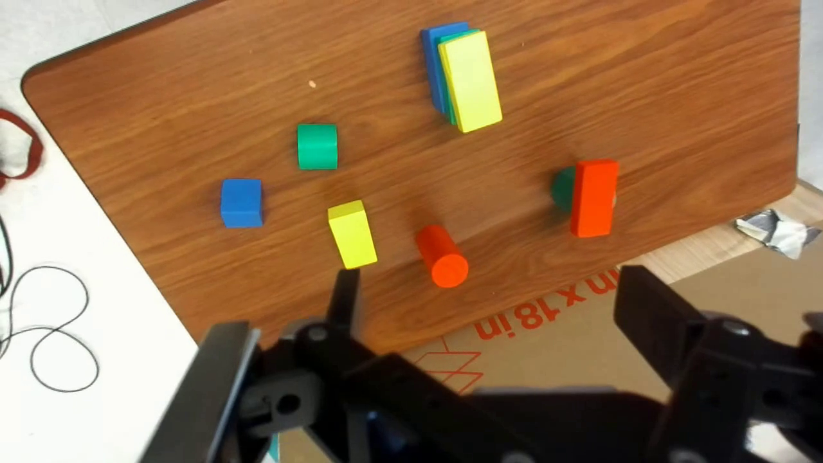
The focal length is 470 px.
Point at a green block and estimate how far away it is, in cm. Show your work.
Pixel: (317, 146)
Opposite edges: (317, 123), (317, 170)
Span in pixels = 170 − 123 = 47 px
True span ≈ 3.4 cm
Depth = focal length × true span / span in pixels = 470 × 3.4 / 47 = 34.0 cm
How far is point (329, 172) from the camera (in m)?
0.381
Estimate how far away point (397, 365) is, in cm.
9.5
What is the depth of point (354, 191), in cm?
39.0
